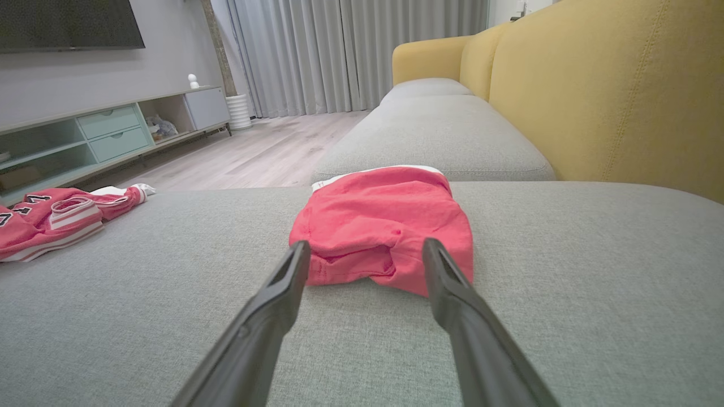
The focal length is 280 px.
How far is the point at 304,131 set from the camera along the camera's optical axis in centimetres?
278.0

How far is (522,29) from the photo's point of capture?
98.5 cm

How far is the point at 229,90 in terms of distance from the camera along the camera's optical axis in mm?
3089

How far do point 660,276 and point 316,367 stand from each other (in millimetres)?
279

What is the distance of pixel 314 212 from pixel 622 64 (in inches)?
22.53

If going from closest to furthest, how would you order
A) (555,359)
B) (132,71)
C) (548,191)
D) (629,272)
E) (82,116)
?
(555,359) → (629,272) → (548,191) → (82,116) → (132,71)

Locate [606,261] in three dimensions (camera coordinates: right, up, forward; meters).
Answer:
(0.212, -0.031, 0.235)

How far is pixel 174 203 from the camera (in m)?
0.464

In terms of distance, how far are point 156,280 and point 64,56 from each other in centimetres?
265.1

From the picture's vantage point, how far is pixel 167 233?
35.8cm

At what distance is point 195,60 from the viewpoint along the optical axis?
2.842 meters

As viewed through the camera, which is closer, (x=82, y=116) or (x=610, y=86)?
(x=610, y=86)

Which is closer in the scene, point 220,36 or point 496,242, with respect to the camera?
point 496,242

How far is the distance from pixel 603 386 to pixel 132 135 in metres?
2.611

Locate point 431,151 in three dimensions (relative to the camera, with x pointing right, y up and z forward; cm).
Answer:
(15.5, 16.8, 62.8)

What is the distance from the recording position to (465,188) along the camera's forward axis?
0.397 metres

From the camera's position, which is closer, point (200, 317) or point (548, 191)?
point (200, 317)

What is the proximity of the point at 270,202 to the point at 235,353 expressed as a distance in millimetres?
373

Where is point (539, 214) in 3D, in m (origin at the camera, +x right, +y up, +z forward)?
(0.199, 0.013, 0.310)

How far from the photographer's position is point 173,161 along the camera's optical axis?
2.268m

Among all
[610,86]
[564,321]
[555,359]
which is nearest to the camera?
[555,359]

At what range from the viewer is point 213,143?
271.0cm

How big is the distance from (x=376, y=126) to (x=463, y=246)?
71.8 cm
